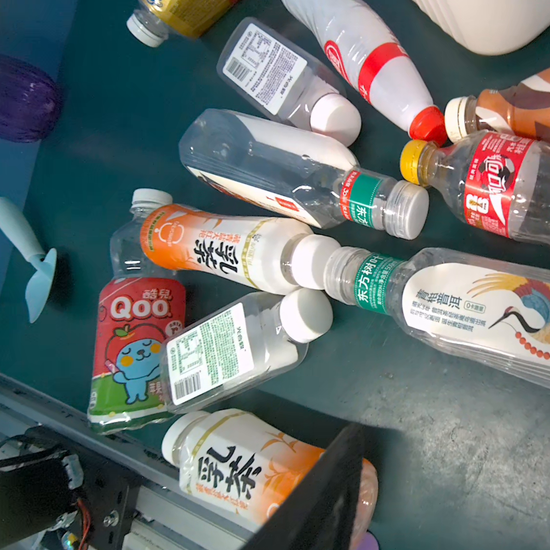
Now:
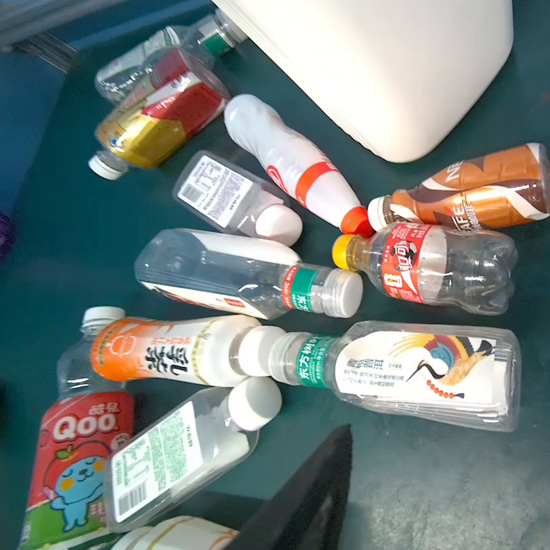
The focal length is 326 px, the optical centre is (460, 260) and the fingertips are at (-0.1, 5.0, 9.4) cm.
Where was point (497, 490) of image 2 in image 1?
out of view
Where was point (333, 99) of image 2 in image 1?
out of view
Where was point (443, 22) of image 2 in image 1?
out of view
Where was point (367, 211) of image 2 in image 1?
[443, 113]
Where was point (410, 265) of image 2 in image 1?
[503, 187]
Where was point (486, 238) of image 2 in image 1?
out of view
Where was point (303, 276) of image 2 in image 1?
[365, 184]
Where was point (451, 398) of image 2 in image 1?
[547, 359]
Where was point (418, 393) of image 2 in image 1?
[503, 345]
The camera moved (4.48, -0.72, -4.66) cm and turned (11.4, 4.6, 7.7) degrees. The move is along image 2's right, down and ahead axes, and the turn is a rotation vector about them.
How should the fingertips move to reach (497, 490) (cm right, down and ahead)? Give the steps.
In image 1: out of view, so can't triangulate
Depth by eye ≈ 24.4 cm
Right of the camera ≈ 2.8 cm
Down from the camera ≈ 16.2 cm
From the fingertips = (right, down, depth) - fingertips = (2.8, 16.2, 24.4) - (-0.1, 5.0, 9.4) = (2.9, 11.2, 15.0) cm
Would the fingertips close on that exact spot? no
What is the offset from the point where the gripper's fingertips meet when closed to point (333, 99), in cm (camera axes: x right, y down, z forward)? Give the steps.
In image 1: out of view, so can't triangulate
Depth by eye ≈ 25.1 cm
Right of the camera ≈ -9.8 cm
Down from the camera ≈ -11.6 cm
From the fingertips = (right, down, depth) - fingertips = (-9.8, -11.6, 25.1) - (-0.1, 5.0, 9.4) = (-9.7, -16.6, 15.7) cm
Would the fingertips close on that exact spot? no
